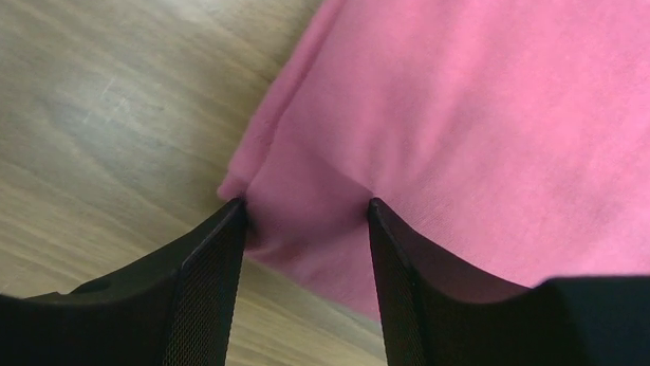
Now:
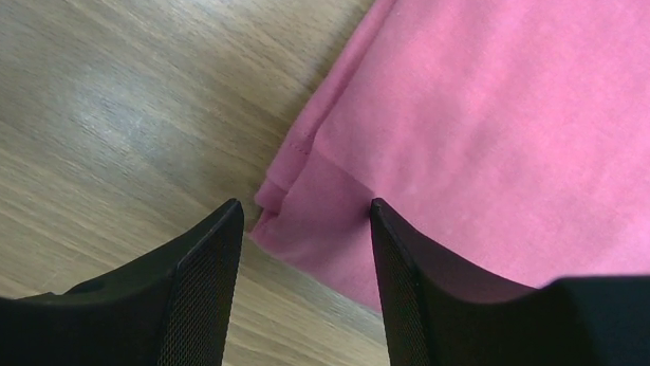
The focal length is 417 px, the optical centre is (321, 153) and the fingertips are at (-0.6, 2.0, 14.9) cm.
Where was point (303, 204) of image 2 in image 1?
[269, 197]
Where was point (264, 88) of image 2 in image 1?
[219, 81]
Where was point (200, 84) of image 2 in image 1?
[149, 79]
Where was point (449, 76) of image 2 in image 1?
[420, 56]
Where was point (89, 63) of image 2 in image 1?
[25, 60]
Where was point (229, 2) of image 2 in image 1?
out of view
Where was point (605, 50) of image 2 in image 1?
[590, 25]
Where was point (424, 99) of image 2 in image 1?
[393, 82]
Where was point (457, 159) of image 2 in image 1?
[430, 146]
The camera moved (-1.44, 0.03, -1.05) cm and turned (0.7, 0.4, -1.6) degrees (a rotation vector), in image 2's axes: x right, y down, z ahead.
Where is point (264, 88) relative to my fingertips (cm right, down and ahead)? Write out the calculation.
Same point in image 1: (219, 81)
Lens distortion: small
With the camera's turn undone = (219, 81) rotated by (-0.7, -0.4, 1.6) degrees = (218, 83)
Parallax in x = 218 − 264 = -46 px
Pixels from centre = 218 − 321 = -103 px
Depth = (focal length × move right − pixels from centre × move ahead) / parallax = (417 × (-1.44) − (-103) × (-1.05)) / (-46) = (-600.48 − 108.15) / (-46) = -708.63 / (-46) = 15.4 cm
Right of the camera = (x − centre x) × depth / focal length = (264 − 321) × 15.4 / 417 = -2.1 cm
Down from the camera = (y − centre y) × depth / focal length = (88 − 153) × 15.4 / 417 = -2.4 cm
From the fingertips = (right, down, depth) − fingertips = (-2.1, -2.4, 15.4) − (-0.6, 2.0, 14.9) = (-1.5, -4.4, 0.5) cm
Between the fingers? no
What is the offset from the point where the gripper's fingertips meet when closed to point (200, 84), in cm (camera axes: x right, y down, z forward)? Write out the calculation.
Same point in image 1: (149, 79)
Lens distortion: small
With the camera's turn undone = (149, 79) rotated by (-0.7, -0.4, 1.6) degrees = (148, 79)
Parallax in x = 148 − 200 = -52 px
Pixels from centre = 148 − 321 = -173 px
Depth = (focal length × move right − pixels from centre × move ahead) / parallax = (417 × (-1.44) − (-173) × (-1.05)) / (-52) = (-600.48 − 181.65) / (-52) = -782.13 / (-52) = 15.0 cm
Right of the camera = (x − centre x) × depth / focal length = (200 − 321) × 15.0 / 417 = -4.4 cm
Down from the camera = (y − centre y) × depth / focal length = (84 − 153) × 15.0 / 417 = -2.5 cm
From the fingertips = (right, down, depth) − fingertips = (-4.4, -2.5, 15.0) − (-0.6, 2.0, 14.9) = (-3.8, -4.5, 0.1) cm
Between the fingers? no
